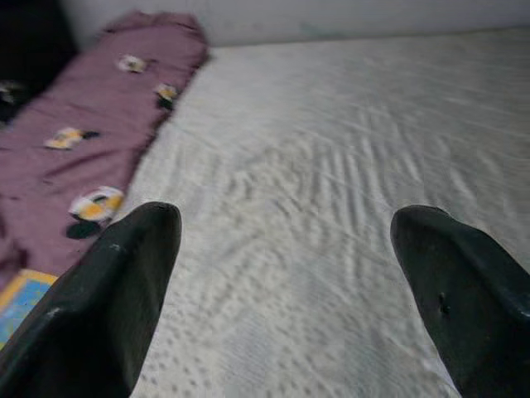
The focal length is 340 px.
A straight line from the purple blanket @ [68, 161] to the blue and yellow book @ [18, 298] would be 37.3 centimeters long.
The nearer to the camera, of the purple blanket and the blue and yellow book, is the blue and yellow book.
